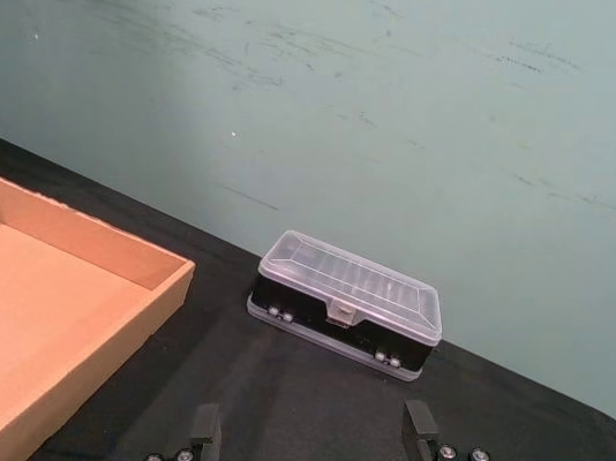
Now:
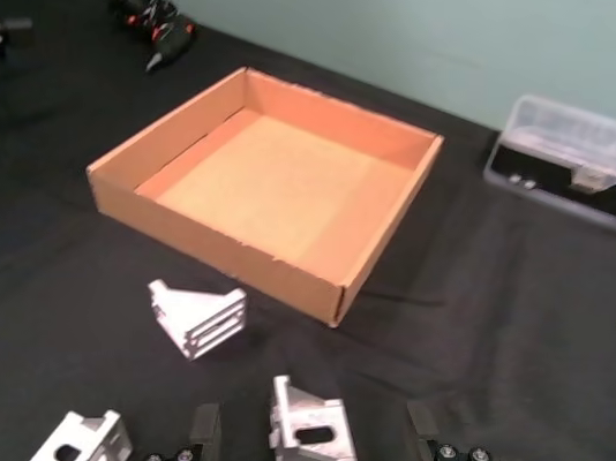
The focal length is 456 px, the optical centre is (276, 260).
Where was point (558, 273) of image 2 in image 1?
[308, 417]
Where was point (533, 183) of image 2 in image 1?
[292, 316]
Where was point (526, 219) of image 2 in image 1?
[284, 354]
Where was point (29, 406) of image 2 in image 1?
out of view
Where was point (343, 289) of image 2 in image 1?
out of view
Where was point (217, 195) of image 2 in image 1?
out of view
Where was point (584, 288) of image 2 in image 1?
[333, 434]
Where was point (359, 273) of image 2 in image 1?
[15, 425]
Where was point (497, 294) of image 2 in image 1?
[232, 446]
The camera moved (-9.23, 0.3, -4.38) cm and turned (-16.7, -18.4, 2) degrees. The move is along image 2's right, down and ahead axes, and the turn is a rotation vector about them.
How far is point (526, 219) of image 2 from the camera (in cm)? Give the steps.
Same point in image 1: (284, 354)
Lens distortion: small
With the camera's turn undone = (284, 354) rotated by (16.7, 18.4, -2) degrees = (437, 217)
Disparity in x = 437 - 526 = -89 px
Pixels from centre = 437 - 276 = 161 px
Depth = (focal length · move right - pixels from centre · move ahead) / disparity = (456 · (-9.23) - 161 · (-4.38)) / (-89) = (-4208.88 - (-705.18)) / (-89) = -3503.7 / (-89) = 39.4 cm
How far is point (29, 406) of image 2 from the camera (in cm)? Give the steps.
Same point in image 1: out of view, so can't triangulate
Depth by eye ≈ 24.0 cm
